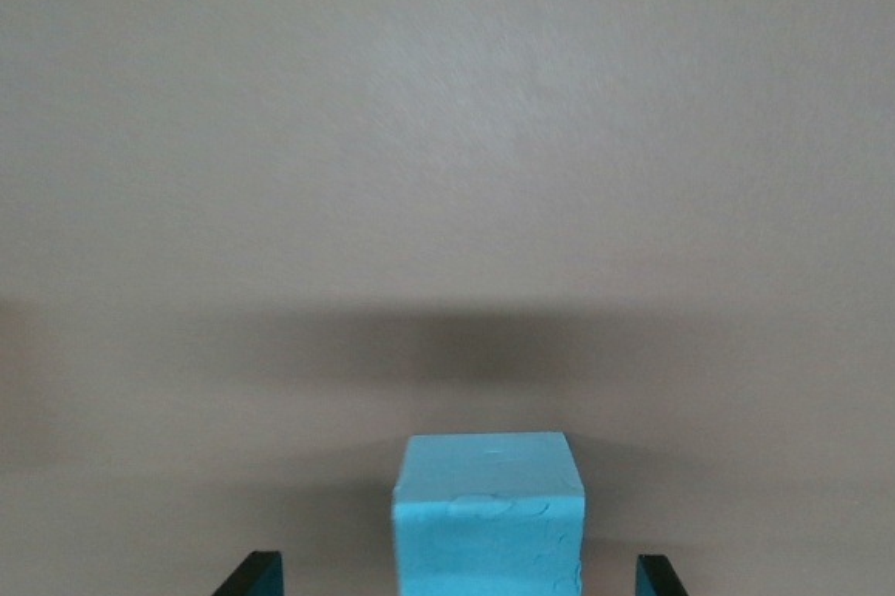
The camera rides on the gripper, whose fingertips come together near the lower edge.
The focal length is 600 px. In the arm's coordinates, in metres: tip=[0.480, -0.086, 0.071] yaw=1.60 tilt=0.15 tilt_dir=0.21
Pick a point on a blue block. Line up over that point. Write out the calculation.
Blue block: at (486, 505)
Where the gripper would land: (463, 531)
Gap right in the picture: about 0.007 m
Gap up in the picture: about 0.007 m
Picture right, in the arm's axes = (cos(yaw), sin(yaw)) = (cos(1.60), sin(1.60)) = (-0.029, 1.000)
Picture up, in the arm's axes = (-sin(yaw), cos(yaw)) = (-1.000, -0.029)
Move = gap right * picture right + gap up * picture up = 0.007 * (-0.029, 1.000) + 0.007 * (-1.000, -0.029) = (-0.007, 0.007) m
Target = tip + move = (0.480, -0.086) + (-0.007, 0.007) = (0.473, -0.079) m
Length of the move = sqrt((-0.007)^2 + 0.007^2) = 0.010 m
Lined up already (within 0.02 m)? 0.010 < 0.02, so yes
